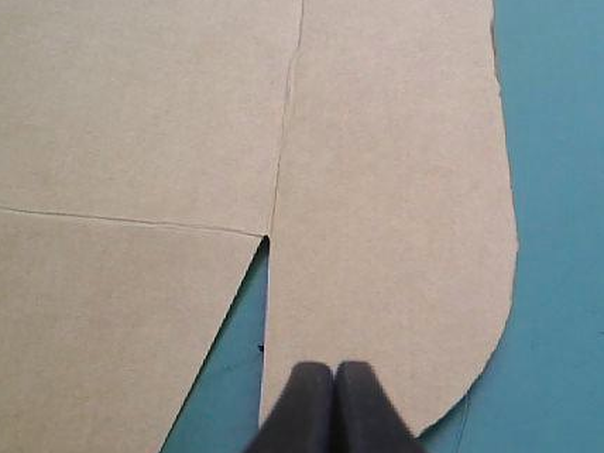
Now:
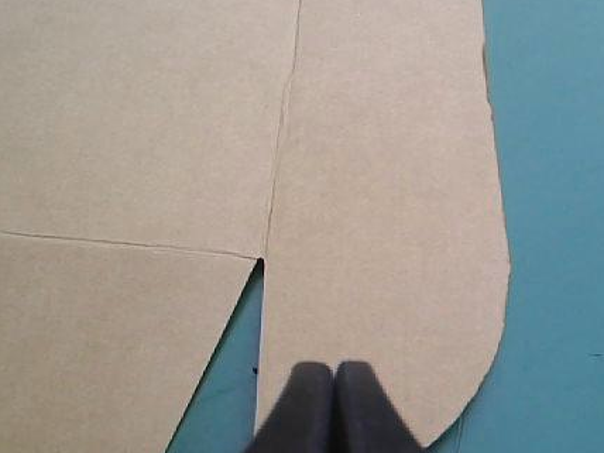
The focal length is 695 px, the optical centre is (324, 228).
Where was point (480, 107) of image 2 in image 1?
[488, 84]
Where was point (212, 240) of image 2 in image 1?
[217, 218]
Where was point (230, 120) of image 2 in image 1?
[235, 97]
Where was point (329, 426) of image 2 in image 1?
on the gripper
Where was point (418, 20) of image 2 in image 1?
out of view
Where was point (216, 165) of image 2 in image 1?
[221, 142]
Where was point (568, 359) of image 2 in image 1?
[576, 337]
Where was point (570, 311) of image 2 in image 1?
[579, 289]
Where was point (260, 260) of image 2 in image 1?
[265, 237]
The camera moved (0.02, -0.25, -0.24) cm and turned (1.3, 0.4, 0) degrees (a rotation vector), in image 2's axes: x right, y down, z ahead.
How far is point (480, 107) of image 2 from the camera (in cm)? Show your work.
In image 1: (488, 84)
Lens distortion: small
With the camera's turn undone = (488, 84) rotated by (-1.3, -0.4, 0) degrees = (482, 101)
Parallax in y = 101 - 107 = -6 px, too small to triangulate
Depth ≈ 31.4 cm
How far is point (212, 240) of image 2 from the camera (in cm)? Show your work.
In image 1: (217, 218)
Lens distortion: small
With the camera's turn undone = (217, 218) rotated by (-1.3, -0.4, 0) degrees = (212, 234)
Parallax in y = 234 - 240 = -6 px, too small to triangulate
Depth ≈ 26.7 cm
